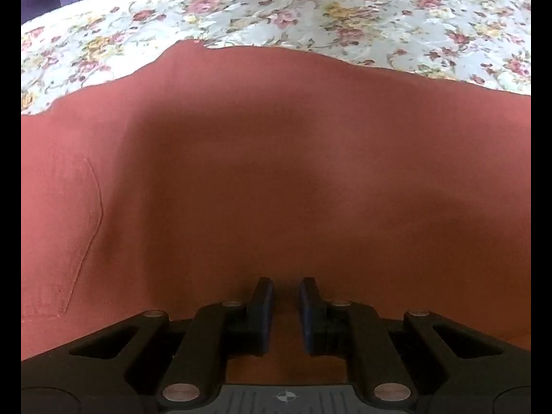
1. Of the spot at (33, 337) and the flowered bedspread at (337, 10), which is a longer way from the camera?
flowered bedspread at (337, 10)
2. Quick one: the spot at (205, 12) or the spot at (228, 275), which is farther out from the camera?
spot at (205, 12)
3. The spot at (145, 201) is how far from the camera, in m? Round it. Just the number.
0.17
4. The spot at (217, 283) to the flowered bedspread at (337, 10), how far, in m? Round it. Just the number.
0.28
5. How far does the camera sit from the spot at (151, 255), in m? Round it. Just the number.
0.16
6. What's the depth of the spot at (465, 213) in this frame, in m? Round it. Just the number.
0.15
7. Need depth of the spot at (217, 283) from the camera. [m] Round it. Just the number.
0.15
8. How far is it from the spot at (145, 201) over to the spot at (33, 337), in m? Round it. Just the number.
0.09
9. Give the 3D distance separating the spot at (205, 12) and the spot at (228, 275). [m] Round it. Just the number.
0.28
